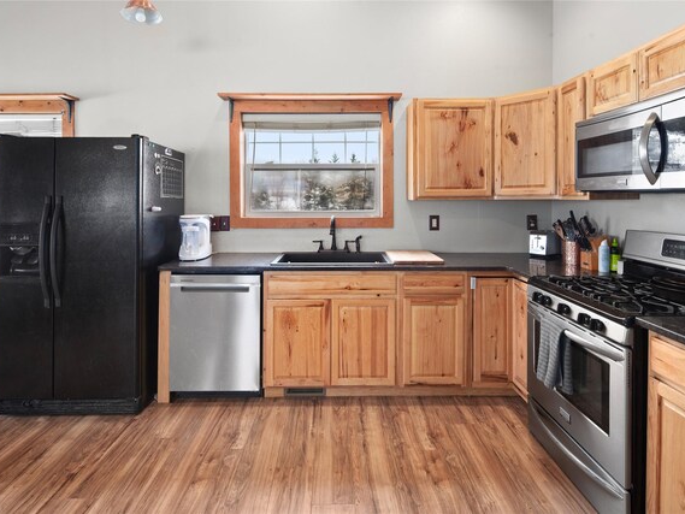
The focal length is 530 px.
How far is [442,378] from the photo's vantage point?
10.9ft

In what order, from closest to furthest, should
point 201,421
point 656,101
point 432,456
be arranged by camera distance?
point 656,101, point 432,456, point 201,421

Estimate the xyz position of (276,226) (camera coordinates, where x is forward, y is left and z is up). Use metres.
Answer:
(3.98, 0.50, 0.23)

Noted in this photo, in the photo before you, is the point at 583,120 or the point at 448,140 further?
the point at 448,140

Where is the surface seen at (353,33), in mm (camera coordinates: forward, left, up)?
(3900, -81, 1662)

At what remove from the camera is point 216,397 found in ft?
11.2

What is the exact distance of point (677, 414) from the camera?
165 centimetres

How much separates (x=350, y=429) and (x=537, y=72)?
2918mm

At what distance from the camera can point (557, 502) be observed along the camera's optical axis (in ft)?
7.16

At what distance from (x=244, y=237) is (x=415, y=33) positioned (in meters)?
2.00

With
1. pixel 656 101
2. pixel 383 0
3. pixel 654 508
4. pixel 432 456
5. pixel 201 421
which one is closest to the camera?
pixel 654 508

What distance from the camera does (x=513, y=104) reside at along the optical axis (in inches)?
135

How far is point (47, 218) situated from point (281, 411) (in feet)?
5.84

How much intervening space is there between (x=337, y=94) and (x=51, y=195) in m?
2.00

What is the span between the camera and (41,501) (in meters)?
2.23

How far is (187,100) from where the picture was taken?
394cm

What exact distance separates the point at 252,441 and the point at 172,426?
52cm

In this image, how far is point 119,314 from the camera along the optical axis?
10.4 feet

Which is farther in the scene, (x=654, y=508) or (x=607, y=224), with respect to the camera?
(x=607, y=224)

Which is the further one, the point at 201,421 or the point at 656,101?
the point at 201,421

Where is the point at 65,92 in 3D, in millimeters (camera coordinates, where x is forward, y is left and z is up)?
(3969, 2074, 1236)

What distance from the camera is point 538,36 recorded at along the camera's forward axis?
3918 millimetres

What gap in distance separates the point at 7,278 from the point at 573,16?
159 inches
